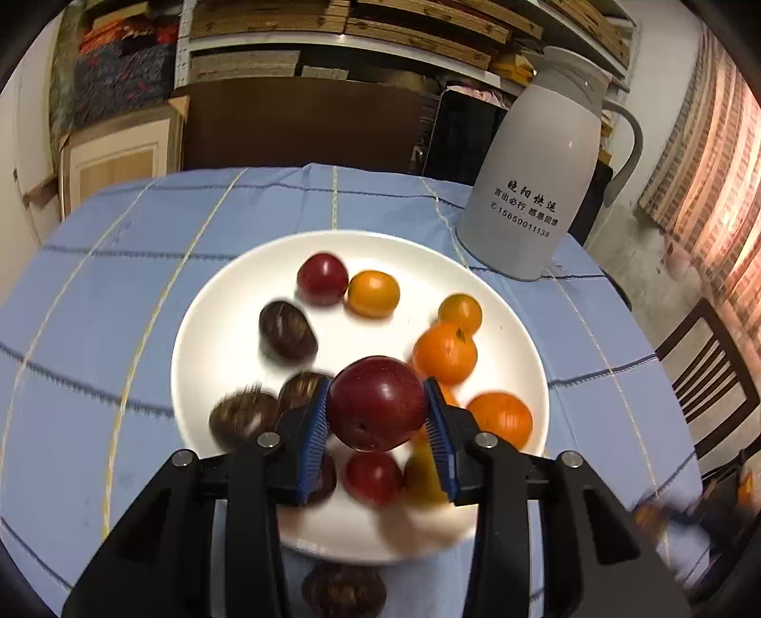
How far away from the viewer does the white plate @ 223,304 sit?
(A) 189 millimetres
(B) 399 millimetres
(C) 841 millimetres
A
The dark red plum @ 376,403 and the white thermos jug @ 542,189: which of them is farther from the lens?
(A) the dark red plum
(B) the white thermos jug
B
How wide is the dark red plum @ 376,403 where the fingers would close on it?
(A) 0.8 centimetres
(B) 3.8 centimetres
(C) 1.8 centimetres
B
